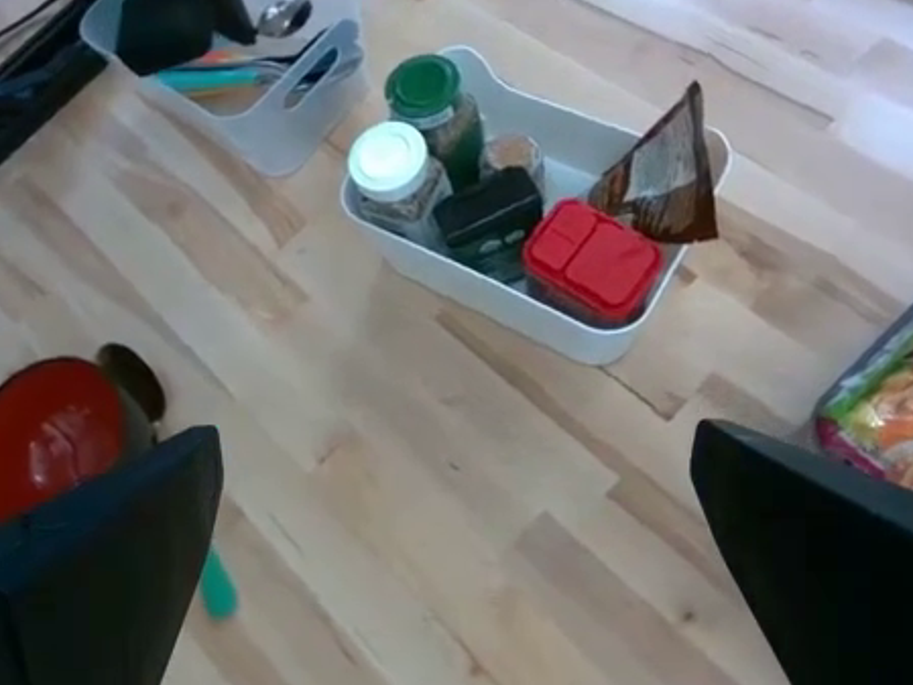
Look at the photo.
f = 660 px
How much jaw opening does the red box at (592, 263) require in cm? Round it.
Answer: 7
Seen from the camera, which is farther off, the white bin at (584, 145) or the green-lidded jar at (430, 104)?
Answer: white bin
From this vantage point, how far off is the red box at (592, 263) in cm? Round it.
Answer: 34
